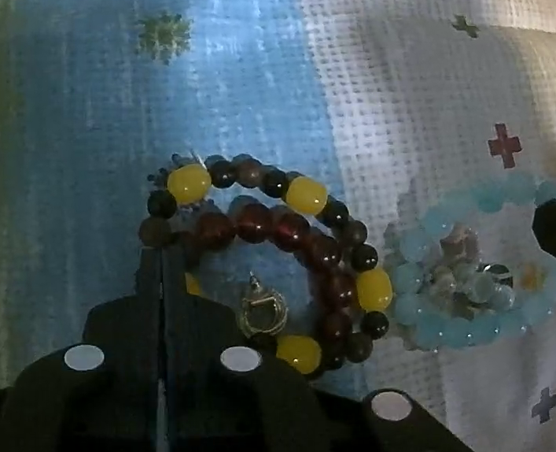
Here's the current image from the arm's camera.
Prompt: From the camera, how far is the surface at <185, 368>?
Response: 8.1 centimetres

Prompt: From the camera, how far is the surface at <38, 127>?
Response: 15.0 centimetres

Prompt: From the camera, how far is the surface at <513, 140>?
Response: 20.2 centimetres

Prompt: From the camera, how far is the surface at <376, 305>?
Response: 16.2 centimetres

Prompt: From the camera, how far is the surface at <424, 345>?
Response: 16.9 centimetres

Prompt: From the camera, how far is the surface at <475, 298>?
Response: 18.2 centimetres

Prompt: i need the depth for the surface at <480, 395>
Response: 17.6 centimetres

